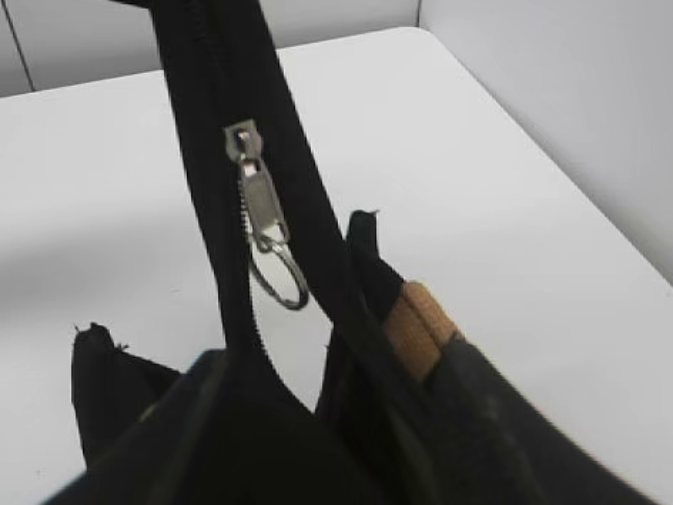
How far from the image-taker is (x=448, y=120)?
0.61 m

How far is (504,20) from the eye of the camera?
604 mm

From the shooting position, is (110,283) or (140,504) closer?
(140,504)

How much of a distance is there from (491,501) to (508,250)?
42.8 centimetres

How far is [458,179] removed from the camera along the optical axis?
21.89 inches

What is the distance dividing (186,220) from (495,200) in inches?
9.23

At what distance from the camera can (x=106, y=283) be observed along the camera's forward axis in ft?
1.56

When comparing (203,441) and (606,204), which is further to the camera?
(606,204)

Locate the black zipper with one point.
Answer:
[220,159]

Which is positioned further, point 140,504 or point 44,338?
point 44,338

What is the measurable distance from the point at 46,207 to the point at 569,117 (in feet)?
1.34

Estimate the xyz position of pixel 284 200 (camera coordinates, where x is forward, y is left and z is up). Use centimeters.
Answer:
(18.7, 1.4, 1.4)

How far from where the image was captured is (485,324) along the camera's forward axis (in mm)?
457

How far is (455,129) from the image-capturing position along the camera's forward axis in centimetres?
59.9

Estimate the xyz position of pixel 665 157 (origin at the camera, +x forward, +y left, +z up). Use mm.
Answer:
(469, -220, 63)

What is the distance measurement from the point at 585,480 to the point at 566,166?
0.53 metres

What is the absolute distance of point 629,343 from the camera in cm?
44.3

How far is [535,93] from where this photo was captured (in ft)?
1.93
